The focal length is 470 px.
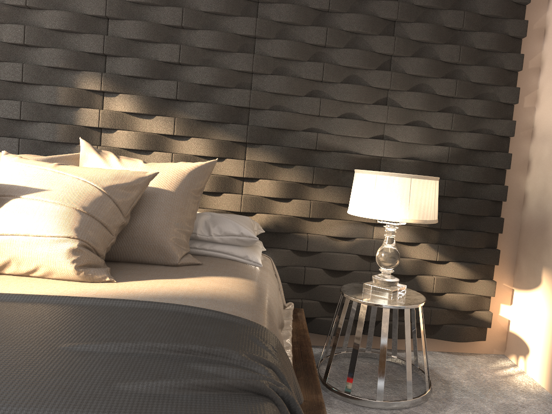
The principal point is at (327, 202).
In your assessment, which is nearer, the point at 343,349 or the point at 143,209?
the point at 143,209

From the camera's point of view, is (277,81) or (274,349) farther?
(277,81)

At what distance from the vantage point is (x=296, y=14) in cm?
267

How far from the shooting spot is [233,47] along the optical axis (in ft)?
8.72

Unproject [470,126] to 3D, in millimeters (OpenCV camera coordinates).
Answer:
(862, -460, 2873)

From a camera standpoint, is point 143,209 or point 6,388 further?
point 143,209

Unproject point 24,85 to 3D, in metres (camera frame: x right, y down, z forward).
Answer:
(-1.64, -0.63, 2.57)

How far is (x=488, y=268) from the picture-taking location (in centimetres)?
298

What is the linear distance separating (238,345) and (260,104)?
5.63 feet

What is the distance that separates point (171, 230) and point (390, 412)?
129 centimetres

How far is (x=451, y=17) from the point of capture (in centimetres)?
279

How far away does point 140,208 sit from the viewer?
198cm

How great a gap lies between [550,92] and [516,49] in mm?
336

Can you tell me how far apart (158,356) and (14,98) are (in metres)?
2.16

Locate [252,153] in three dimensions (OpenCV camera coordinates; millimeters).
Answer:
(-437, -280, 2742)

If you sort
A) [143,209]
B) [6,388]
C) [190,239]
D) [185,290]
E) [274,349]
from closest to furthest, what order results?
[6,388] → [274,349] → [185,290] → [143,209] → [190,239]

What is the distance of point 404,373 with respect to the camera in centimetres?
264

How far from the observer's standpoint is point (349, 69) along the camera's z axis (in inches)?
109

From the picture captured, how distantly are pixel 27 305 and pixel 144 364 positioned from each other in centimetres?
50

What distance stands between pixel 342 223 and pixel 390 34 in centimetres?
115

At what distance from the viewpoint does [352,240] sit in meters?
2.84

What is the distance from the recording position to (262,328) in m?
1.45

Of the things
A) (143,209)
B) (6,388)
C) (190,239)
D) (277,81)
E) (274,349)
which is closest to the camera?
(6,388)
